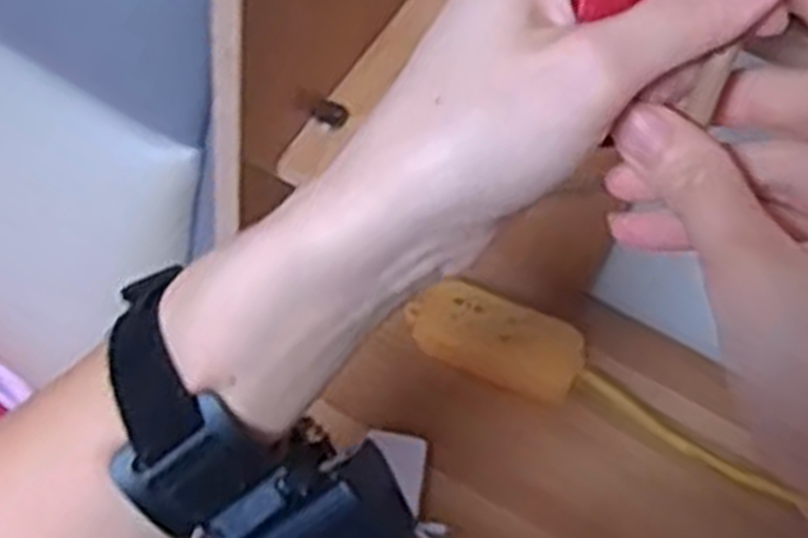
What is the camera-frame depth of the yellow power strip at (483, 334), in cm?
84.2
